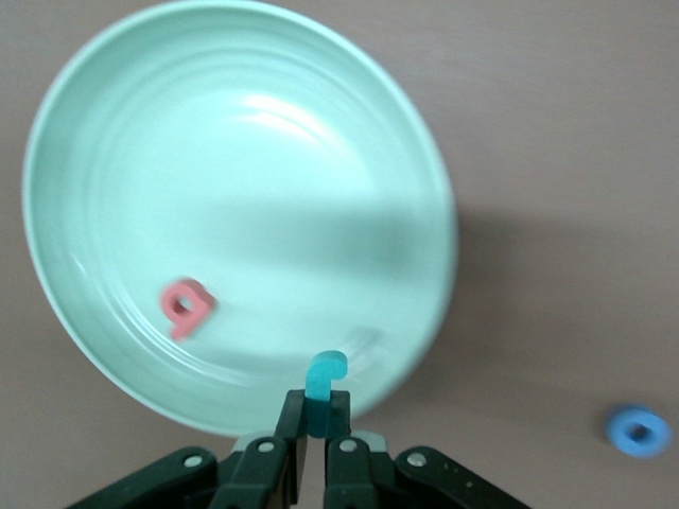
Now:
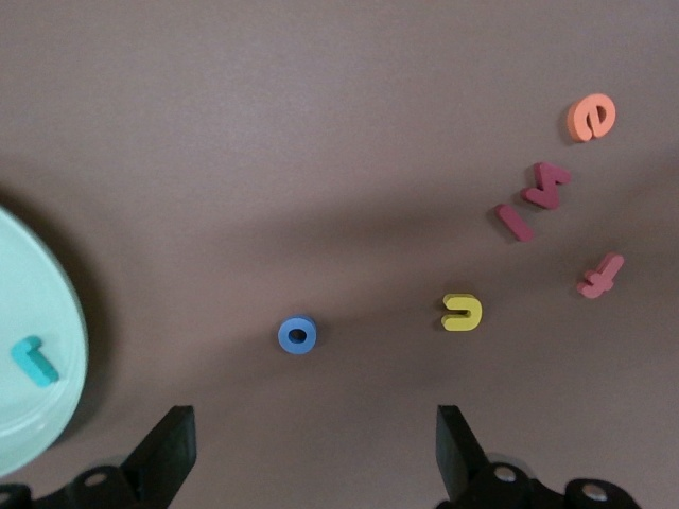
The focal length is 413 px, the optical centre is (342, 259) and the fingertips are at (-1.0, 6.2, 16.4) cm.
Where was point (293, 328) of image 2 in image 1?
[637, 423]
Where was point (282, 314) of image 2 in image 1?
[627, 396]
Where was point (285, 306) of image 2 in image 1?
[638, 391]
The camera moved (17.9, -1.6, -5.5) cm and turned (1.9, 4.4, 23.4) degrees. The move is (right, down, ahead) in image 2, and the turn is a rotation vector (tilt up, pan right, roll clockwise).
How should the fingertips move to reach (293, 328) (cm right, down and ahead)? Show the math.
Same point in image 1: (637, 423)
Lens distortion: small
Without the rotation = (637, 423) rotated by (-1.9, -4.4, -23.4) degrees = (635, 310)
Parallax in x = 635 − 293 = 342 px
Pixels from centre = 635 − 342 = 293 px
Depth = (focal length × move right − pixels from centre × move ahead) / parallax = (413 × 17.9 − 293 × (-5.5)) / 342 = (7392.7 − (-1611.5)) / 342 = 9004.2 / 342 = 26.3 cm
Right of the camera = (x − centre x) × depth / focal length = (293 − 342) × 26.3 / 413 = -3.1 cm
Down from the camera = (y − centre y) × depth / focal length = (328 − 259) × 26.3 / 413 = 4.4 cm
Offset = (right, down, depth) − fingertips = (-3.1, 4.4, 26.3) − (-1.0, 6.2, 16.4) = (-2.1, -1.8, 9.9) cm
If I closed now, would that point be between the fingertips? no
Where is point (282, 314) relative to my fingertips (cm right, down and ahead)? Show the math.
Same point in image 1: (627, 396)
Lens distortion: small
Without the rotation = (627, 396) rotated by (-1.9, -4.4, -23.4) degrees = (616, 290)
Parallax in x = 616 − 282 = 334 px
Pixels from centre = 616 − 342 = 274 px
Depth = (focal length × move right − pixels from centre × move ahead) / parallax = (413 × 17.9 − 274 × (-5.5)) / 334 = (7392.7 − (-1507)) / 334 = 8899.7 / 334 = 26.6 cm
Right of the camera = (x − centre x) × depth / focal length = (282 − 342) × 26.6 / 413 = -3.9 cm
Down from the camera = (y − centre y) × depth / focal length = (314 − 259) × 26.6 / 413 = 3.5 cm
Offset = (right, down, depth) − fingertips = (-3.9, 3.5, 26.6) − (-1.0, 6.2, 16.4) = (-2.9, -2.7, 10.2) cm
If I closed now, would that point be between the fingertips? no
